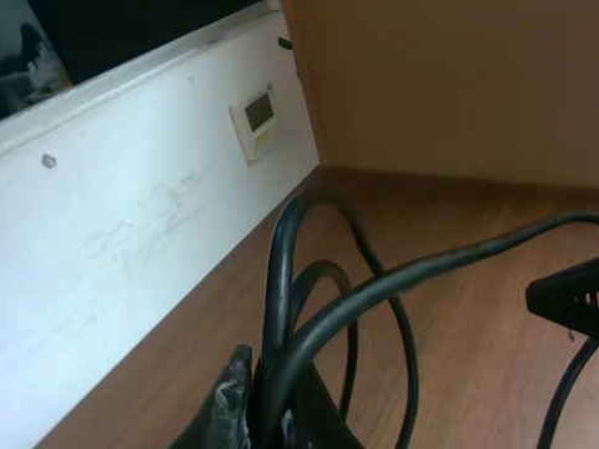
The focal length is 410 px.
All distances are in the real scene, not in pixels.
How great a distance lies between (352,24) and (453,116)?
0.267 metres

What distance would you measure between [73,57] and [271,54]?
91.2cm

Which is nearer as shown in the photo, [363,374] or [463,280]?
[363,374]

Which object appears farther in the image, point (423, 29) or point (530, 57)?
point (423, 29)

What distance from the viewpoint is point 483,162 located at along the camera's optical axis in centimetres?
82.0

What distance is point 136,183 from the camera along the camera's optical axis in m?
0.629

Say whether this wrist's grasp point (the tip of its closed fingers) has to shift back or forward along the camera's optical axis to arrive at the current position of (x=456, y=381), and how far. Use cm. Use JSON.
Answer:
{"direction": "forward", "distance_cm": 40.8}

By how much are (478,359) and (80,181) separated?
58.3cm

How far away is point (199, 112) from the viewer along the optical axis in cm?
71.0

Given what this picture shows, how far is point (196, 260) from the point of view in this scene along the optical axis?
755mm

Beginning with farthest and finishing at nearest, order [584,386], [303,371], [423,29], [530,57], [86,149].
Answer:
[423,29] → [530,57] → [86,149] → [584,386] → [303,371]

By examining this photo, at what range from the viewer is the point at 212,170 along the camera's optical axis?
758mm

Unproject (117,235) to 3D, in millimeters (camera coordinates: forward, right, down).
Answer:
(615, -283, 17)

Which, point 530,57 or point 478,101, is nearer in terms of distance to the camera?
point 530,57

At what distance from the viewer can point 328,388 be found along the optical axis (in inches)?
20.93

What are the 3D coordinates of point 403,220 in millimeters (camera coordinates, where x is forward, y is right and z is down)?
(787, 198, -8)

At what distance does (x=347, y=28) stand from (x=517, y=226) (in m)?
0.489

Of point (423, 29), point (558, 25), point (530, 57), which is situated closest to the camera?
point (558, 25)

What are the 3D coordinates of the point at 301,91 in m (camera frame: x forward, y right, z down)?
(0.935, 0.003, -0.306)

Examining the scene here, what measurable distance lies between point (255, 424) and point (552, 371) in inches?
20.88

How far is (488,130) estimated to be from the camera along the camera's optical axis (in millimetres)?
777

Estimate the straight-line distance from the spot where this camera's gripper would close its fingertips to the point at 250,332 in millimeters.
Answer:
568

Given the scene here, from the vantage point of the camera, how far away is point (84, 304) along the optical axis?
586mm

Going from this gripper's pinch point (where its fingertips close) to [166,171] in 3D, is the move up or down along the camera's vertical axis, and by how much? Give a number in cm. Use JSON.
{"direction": "up", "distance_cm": 12.3}

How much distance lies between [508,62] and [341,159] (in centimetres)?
41.8

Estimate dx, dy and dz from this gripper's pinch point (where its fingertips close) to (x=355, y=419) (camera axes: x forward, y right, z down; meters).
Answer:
(0.396, 0.072, 0.202)

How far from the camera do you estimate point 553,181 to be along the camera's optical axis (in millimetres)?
767
